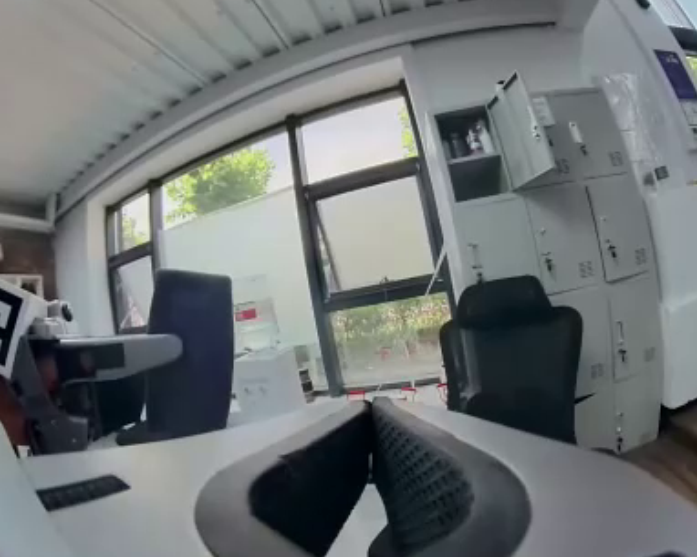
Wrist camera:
Operator: Give me the depth of pixel [524, 338].
A. 0.23m
B. 0.89m
C. 0.46m
Robot: B
Operator: Looking at this photo, what's the depth of pixel [353, 174]?
A. 1.37m
B. 1.94m
Robot: B
Operator: Verify: pixel [208, 282] has smaller depth from the camera than pixel [508, 273].
A. No
B. Yes
Robot: B
